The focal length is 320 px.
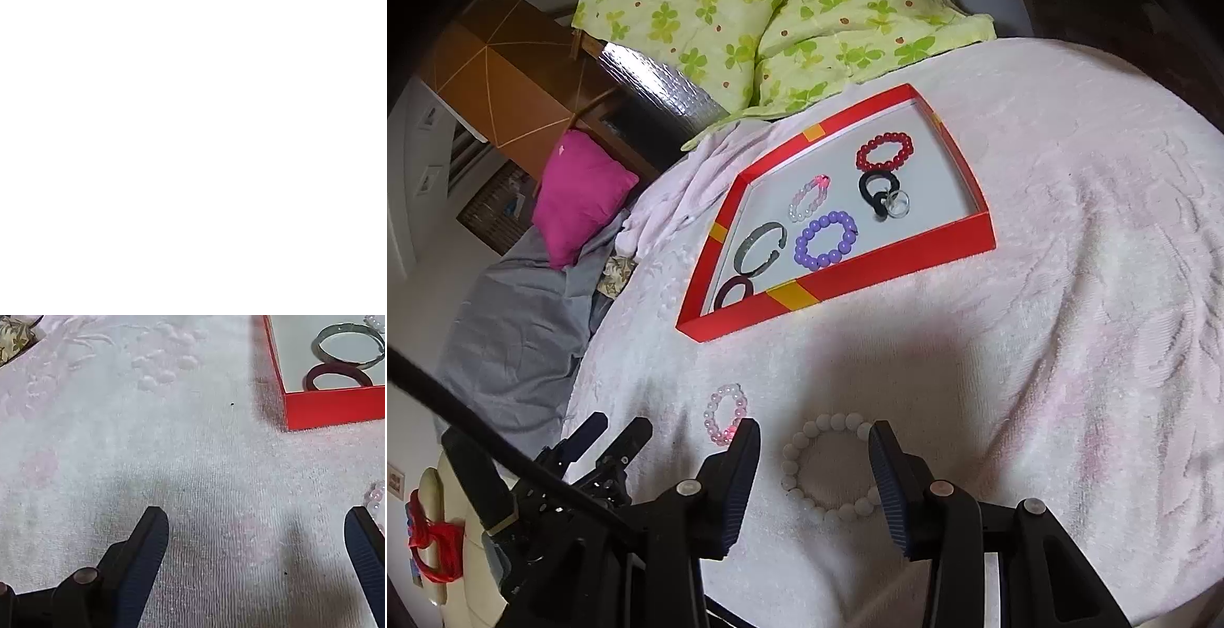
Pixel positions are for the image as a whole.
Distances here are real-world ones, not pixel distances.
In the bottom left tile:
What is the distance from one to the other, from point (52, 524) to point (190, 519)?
0.352 ft

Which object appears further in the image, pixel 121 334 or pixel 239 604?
pixel 121 334

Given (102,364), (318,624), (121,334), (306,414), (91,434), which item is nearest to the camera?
(318,624)

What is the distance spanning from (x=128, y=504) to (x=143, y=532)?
0.350ft

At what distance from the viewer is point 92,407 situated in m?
0.292

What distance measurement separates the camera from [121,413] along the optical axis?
0.891 ft

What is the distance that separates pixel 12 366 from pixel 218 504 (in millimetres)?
447

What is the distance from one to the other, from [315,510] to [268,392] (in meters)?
0.112

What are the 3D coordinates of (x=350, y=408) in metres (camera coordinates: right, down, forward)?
(0.101, -0.039, 0.186)

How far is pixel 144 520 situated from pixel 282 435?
5.19 inches

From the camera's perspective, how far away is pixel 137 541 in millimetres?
103

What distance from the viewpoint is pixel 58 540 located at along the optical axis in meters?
0.211

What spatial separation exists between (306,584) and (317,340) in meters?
0.209

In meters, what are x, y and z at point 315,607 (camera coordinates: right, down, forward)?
(0.058, 0.069, 0.142)

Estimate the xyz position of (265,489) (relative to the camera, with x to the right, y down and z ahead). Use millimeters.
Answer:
(44, 11, 191)

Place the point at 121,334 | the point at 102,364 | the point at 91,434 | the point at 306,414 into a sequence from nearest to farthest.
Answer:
1. the point at 306,414
2. the point at 91,434
3. the point at 102,364
4. the point at 121,334

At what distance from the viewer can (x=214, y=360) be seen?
0.949 feet

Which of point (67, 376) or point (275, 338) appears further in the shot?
point (67, 376)

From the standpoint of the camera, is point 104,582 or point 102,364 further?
point 102,364

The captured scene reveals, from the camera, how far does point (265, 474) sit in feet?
0.647

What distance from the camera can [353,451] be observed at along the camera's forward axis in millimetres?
186

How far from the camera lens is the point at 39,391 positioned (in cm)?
35.1

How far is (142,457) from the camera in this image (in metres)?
0.234
